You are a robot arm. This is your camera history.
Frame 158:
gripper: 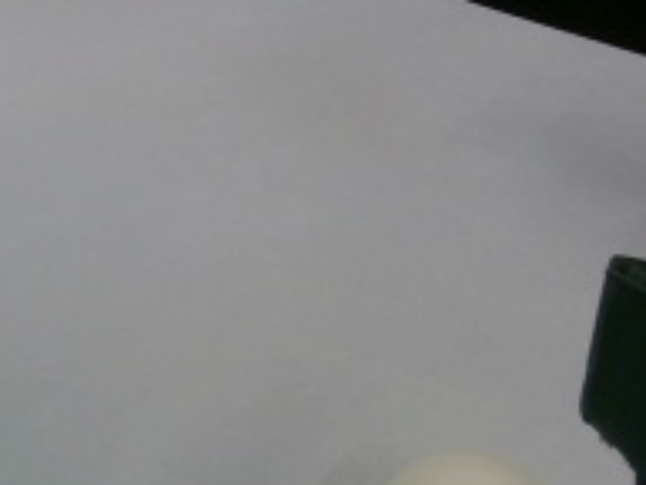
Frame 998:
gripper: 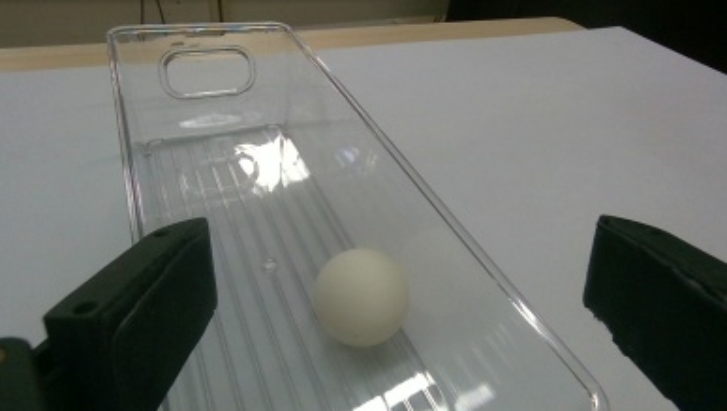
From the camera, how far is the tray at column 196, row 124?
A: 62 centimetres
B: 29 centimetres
B
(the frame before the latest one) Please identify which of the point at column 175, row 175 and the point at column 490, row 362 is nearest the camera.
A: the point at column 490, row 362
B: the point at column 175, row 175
A
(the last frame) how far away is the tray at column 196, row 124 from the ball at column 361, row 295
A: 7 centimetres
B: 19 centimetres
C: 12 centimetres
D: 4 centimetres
B
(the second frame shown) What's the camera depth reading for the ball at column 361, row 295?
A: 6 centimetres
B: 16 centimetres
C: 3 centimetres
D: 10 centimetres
B
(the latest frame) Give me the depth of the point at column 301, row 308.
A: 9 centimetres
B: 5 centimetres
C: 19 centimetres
C
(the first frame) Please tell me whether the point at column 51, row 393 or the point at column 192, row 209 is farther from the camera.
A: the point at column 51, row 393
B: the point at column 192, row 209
B
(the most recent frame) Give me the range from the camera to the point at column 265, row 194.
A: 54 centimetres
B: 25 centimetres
B
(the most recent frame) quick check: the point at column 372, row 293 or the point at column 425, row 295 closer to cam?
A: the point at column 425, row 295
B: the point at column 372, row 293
B
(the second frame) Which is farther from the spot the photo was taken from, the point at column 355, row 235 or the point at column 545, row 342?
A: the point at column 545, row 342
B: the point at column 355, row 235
B
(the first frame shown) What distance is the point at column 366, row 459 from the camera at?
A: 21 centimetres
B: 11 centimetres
A
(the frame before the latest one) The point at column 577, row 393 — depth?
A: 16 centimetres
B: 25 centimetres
B
